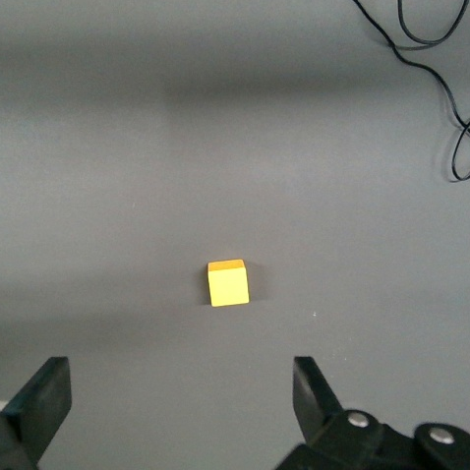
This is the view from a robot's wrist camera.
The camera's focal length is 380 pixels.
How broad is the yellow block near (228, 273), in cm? Just about 4.9 cm.
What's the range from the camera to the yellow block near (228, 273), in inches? I'd estimate 19.8 in.
